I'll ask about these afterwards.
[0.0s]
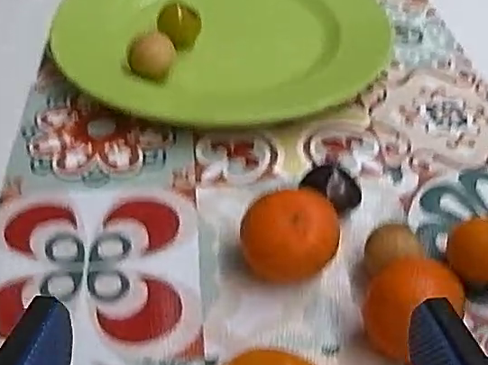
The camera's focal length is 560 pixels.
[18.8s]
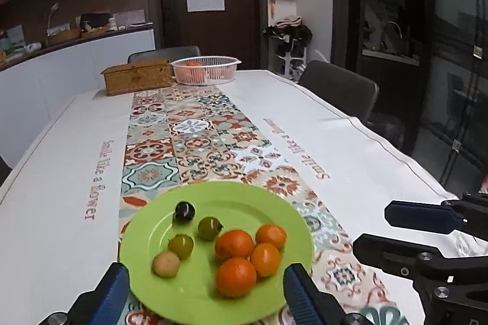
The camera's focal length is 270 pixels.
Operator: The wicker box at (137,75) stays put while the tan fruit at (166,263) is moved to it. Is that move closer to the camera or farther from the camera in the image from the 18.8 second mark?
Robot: Farther.
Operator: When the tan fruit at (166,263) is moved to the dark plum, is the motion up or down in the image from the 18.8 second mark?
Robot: Up.
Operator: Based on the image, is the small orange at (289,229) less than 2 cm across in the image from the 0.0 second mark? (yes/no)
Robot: No.
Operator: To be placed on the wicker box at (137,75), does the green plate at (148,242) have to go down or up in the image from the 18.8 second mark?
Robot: Up.
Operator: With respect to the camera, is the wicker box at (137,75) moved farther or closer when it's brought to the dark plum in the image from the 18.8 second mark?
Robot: Closer.
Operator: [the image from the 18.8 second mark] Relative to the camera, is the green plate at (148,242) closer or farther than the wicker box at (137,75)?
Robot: Closer.
